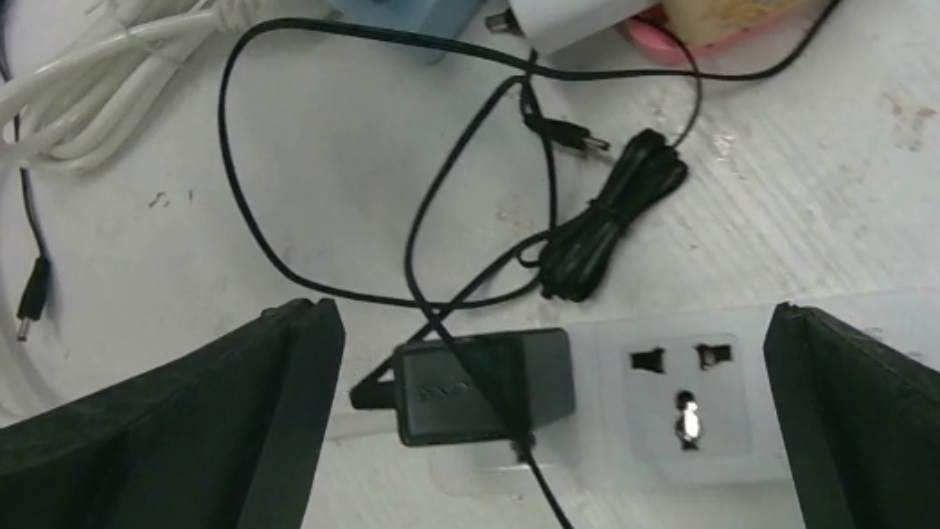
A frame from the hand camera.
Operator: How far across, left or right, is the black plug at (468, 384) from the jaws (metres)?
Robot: 0.021 left
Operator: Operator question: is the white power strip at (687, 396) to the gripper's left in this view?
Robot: No.
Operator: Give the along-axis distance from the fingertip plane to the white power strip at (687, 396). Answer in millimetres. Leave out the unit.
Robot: 25
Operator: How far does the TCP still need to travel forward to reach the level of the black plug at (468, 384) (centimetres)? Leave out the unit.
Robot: 1.1
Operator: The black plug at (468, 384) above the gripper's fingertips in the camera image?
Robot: No.
